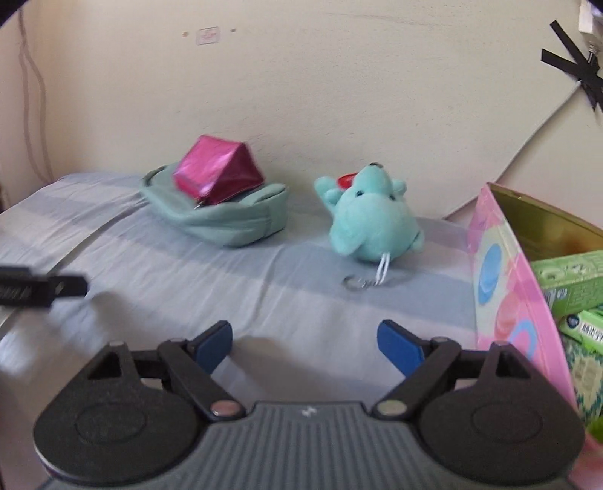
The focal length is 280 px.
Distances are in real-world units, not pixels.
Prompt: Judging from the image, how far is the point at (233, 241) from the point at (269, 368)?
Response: Roughly 123 mm.

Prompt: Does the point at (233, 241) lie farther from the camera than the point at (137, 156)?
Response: No.

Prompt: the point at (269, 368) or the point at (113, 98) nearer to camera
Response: The point at (269, 368).

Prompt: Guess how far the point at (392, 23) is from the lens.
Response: Roughly 216 mm.

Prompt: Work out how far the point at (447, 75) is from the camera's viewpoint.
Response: Roughly 236 mm.

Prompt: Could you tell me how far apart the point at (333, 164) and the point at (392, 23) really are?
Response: Roughly 193 mm.

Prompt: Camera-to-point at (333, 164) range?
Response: Roughly 336 mm.

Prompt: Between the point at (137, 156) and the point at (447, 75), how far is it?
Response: Roughly 476 mm.

